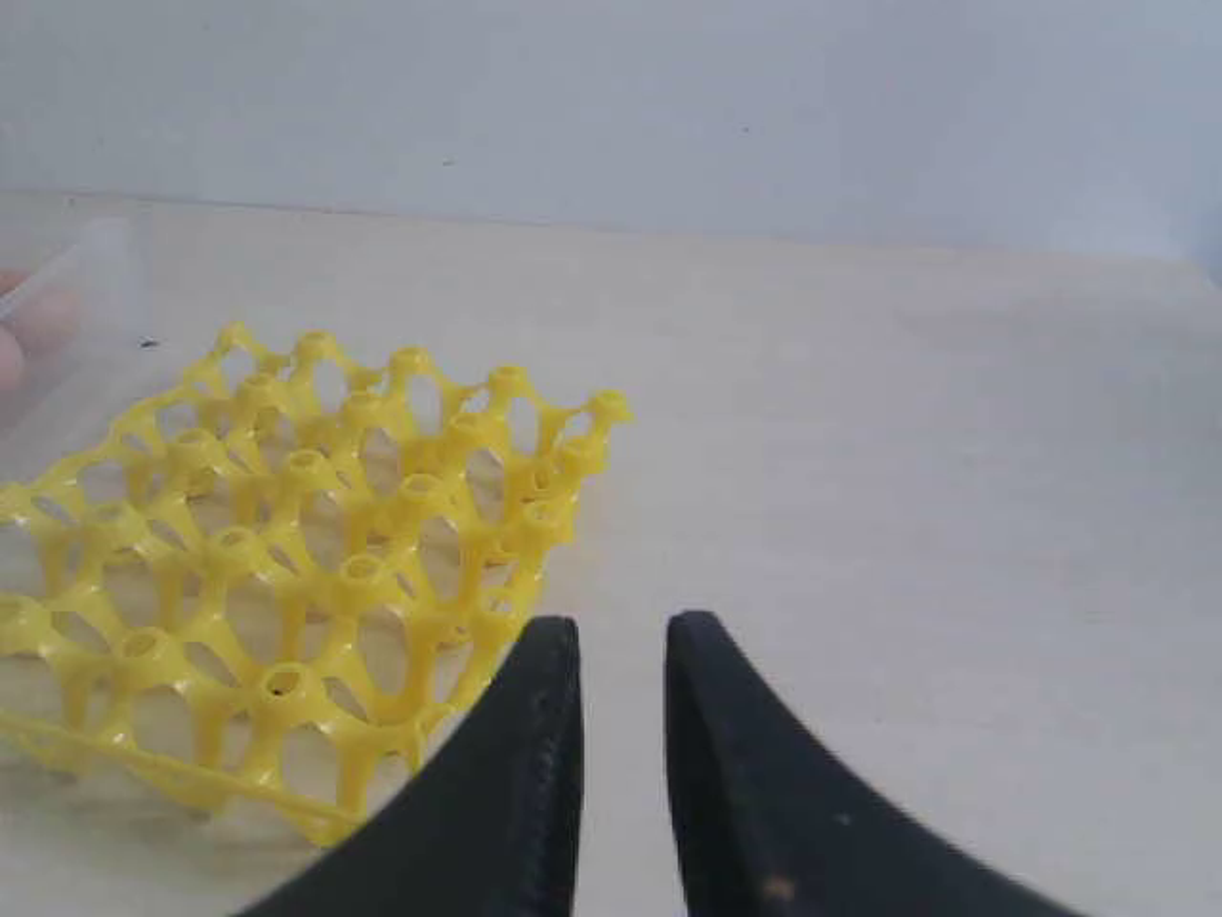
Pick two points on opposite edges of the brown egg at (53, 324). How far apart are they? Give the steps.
True span ~ 2.7 cm
Opposite edges: (34, 299), (66, 342)
Apparent span = sqrt((66 - 34)**2 + (342 - 299)**2) = 54 px
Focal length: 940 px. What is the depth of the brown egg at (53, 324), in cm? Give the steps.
Distance = focal length * true span / apparent span = 940 * 2.7 / 54 = 47.0 cm
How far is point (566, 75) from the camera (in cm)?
64.5
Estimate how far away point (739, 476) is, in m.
0.451
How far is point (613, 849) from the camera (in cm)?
28.9
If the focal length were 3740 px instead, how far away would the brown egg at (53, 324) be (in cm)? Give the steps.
Distance = focal length * true span / apparent span = 3740 * 2.7 / 54 = 187.0 cm
